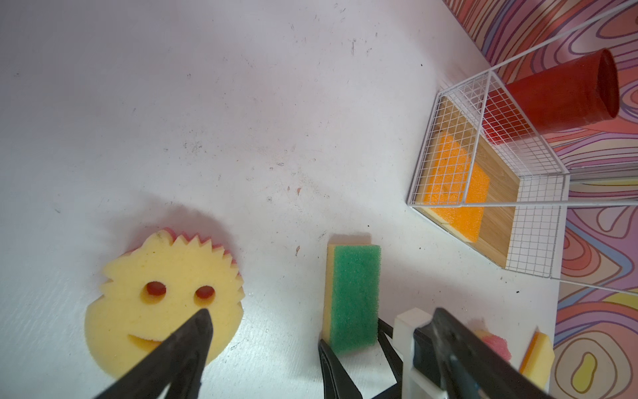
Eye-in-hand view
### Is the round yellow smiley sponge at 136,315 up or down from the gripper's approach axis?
To aim directly at the round yellow smiley sponge at 136,315, the end effector must shift, in its own frame, down.

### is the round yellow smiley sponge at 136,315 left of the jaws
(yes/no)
Yes.

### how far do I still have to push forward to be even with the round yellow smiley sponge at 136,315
The round yellow smiley sponge at 136,315 is 4.5 centimeters ahead.

